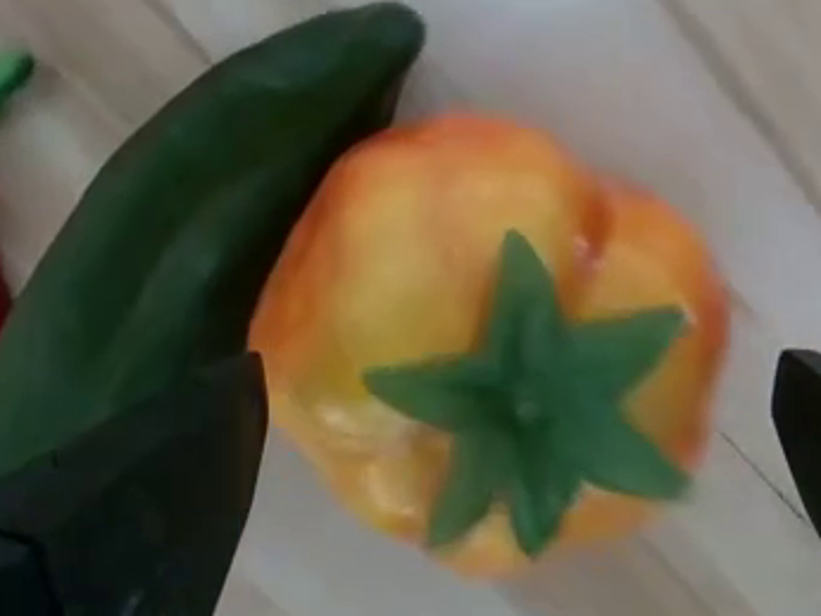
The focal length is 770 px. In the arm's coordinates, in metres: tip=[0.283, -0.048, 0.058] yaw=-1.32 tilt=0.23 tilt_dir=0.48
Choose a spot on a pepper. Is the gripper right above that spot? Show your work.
Pepper: pixel (491, 322)
Where the gripper would land: (529, 386)
Error right in the picture ≈ -0.006 m
Error up in the picture ≈ 0.009 m
Picture right, in the arm's axes = (cos(yaw), sin(yaw)) = (cos(-1.32), sin(-1.32)) = (0.248, -0.969)
Picture up, in the arm's axes = (-sin(yaw), cos(yaw)) = (0.969, 0.248)
Move = error right · picture right + error up · picture up = -0.006 · (0.248, -0.969) + 0.009 · (0.969, 0.248) = (0.007, 0.008) m
Goal = tip + move = (0.283, -0.048) + (0.007, 0.008) = (0.290, -0.040) m
Distance to move = √(0.007² + 0.008²) = 0.011 m
Lined up (within 0.02 m)? 0.011 < 0.02, so yes
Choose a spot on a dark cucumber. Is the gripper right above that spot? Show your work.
Dark cucumber: pixel (136, 300)
Where the gripper would land: (529, 386)
Error right in the picture ≈ -0.073 m
Error up in the picture ≈ 0.005 m
Picture right, in the arm's axes = (cos(yaw), sin(yaw)) = (cos(-1.32), sin(-1.32)) = (0.248, -0.969)
Picture up, in the arm's axes = (-sin(yaw), cos(yaw)) = (0.969, 0.248)
Move = error right · picture right + error up · picture up = -0.073 · (0.248, -0.969) + 0.005 · (0.969, 0.248) = (-0.013, 0.072) m
Goal = tip + move = (0.283, -0.048) + (-0.013, 0.072) = (0.270, 0.024) m
Distance to move = √((-0.013)² + 0.072²) = 0.073 m
Lined up (within 0.02 m)? 0.073 ≥ 0.02, so no
